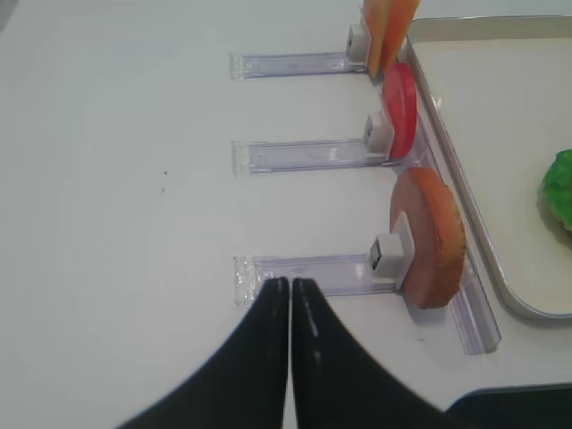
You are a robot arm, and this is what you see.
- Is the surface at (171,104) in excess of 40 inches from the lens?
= No.
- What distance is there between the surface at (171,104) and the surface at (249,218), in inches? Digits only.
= 6.6
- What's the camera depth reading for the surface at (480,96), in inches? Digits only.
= 18.4
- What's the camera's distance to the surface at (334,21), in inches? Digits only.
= 21.6
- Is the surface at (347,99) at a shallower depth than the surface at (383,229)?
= No.
